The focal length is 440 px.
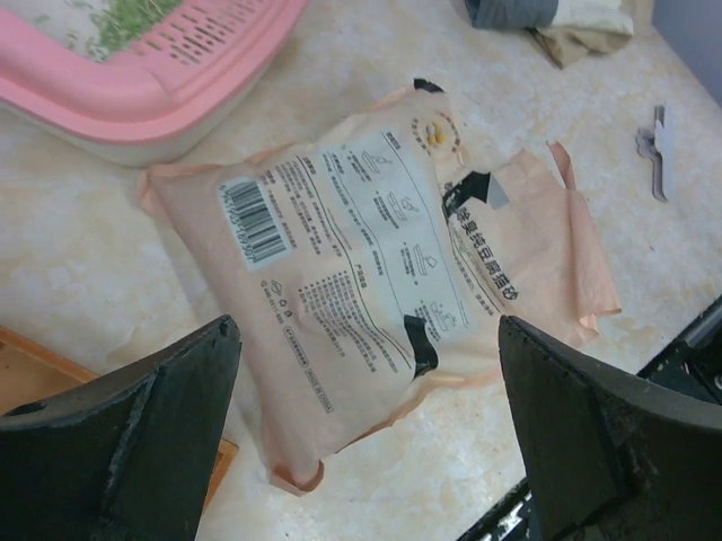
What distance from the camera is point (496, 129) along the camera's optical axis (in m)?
0.48

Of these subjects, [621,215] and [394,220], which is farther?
[621,215]

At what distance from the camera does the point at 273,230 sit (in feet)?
0.99

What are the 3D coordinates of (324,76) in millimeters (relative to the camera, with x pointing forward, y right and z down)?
(442, -43, -197)

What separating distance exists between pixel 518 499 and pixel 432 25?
0.50 m

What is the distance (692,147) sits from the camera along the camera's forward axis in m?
0.56

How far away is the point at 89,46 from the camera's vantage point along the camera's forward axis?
37.9 centimetres

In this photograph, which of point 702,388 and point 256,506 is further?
point 702,388

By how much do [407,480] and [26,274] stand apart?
31.7 cm

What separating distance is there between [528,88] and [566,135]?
7.2 cm

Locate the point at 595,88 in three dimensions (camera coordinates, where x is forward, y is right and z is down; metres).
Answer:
(0.548, 0.287, -0.230)

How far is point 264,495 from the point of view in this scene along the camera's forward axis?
30.6 cm

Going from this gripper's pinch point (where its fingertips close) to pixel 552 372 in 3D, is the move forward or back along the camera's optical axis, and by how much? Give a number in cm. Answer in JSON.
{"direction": "back", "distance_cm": 4.4}

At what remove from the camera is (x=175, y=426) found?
101 mm

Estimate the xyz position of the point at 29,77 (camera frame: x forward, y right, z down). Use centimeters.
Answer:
(26.2, -20.3, -11.7)

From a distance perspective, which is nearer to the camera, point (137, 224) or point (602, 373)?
point (602, 373)

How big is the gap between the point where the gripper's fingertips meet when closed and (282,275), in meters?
0.16

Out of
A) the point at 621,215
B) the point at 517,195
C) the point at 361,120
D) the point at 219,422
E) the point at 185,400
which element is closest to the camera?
the point at 185,400

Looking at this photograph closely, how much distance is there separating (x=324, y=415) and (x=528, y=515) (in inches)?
7.80

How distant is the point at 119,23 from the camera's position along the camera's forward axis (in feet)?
1.29

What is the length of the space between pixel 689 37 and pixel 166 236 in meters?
0.78

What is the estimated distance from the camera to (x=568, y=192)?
36.6cm

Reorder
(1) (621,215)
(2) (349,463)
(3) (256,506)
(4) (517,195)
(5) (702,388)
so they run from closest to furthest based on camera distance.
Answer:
1. (3) (256,506)
2. (2) (349,463)
3. (4) (517,195)
4. (5) (702,388)
5. (1) (621,215)

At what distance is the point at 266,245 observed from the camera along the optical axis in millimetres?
300

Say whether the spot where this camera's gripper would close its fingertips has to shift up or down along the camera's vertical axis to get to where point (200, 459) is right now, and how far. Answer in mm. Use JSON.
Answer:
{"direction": "down", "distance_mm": 30}

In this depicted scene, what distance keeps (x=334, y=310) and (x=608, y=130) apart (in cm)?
43.5

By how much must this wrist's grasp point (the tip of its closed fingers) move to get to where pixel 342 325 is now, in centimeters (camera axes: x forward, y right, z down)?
(14.9, -1.7, 1.7)
